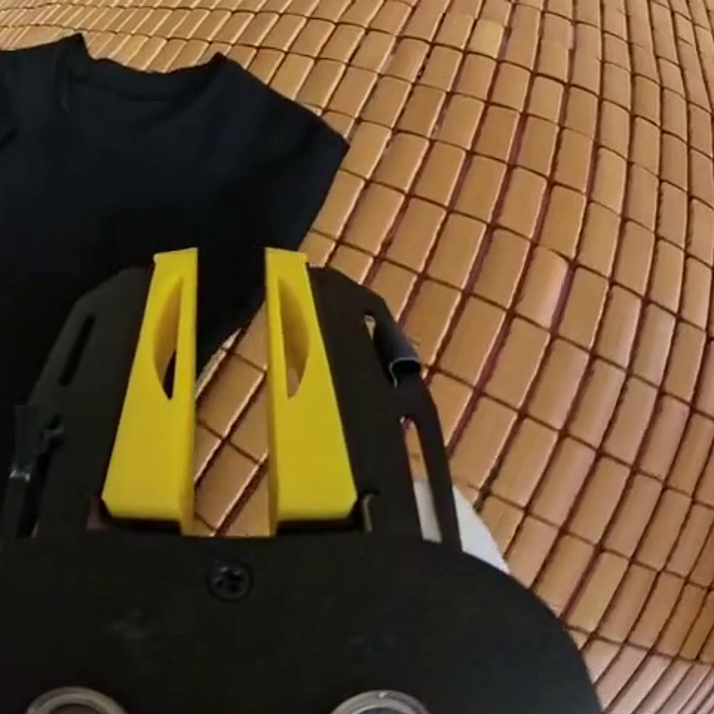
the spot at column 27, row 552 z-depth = 43 mm.
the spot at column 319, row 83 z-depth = 226 mm.
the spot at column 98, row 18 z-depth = 262 mm.
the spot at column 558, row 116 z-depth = 214 mm.
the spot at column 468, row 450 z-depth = 191 mm.
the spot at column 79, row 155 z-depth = 222 mm.
